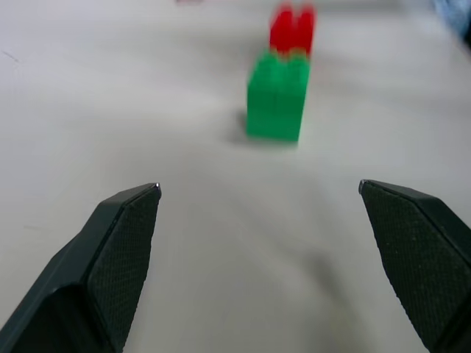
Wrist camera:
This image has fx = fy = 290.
I'm curious how long the green cube is. Round it.
Looks like 2 inches.
How far from the camera would you say the green cube is? Round it.
The camera is 6 inches from the green cube.
